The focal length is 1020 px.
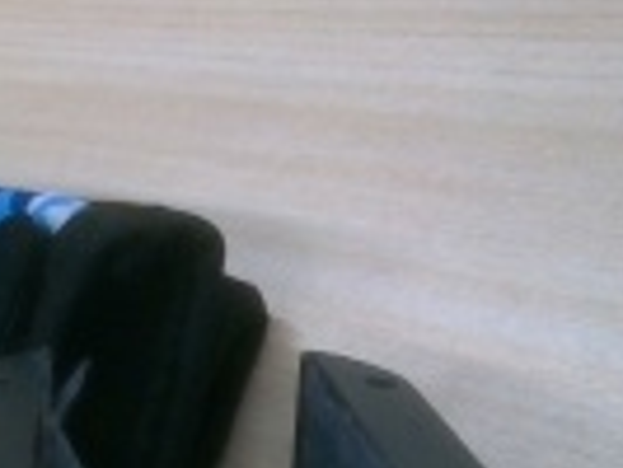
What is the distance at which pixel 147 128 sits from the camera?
0.158m

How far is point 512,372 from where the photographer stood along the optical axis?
0.116 m

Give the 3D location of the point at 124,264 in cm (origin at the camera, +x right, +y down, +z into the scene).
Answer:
(-2.0, 0.3, 10.6)

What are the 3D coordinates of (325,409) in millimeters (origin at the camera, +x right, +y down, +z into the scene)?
(1, 15, 88)

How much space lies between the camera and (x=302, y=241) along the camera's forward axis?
13.6 centimetres

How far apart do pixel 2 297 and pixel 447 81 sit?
0.215 feet

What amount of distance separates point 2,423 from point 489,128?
7.6 centimetres

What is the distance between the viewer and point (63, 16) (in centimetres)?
18.1

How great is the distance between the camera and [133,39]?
0.558 ft

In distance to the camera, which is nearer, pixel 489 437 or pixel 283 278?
pixel 489 437

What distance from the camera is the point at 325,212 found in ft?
0.448

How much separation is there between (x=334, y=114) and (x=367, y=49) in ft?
0.034

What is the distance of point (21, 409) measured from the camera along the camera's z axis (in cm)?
8.3

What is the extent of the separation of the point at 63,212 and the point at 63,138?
5.6 centimetres

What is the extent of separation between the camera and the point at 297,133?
0.477ft

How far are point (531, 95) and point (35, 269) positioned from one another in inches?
2.53

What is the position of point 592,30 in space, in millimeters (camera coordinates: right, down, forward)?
(32, -24, 136)

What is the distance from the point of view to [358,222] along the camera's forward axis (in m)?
0.134
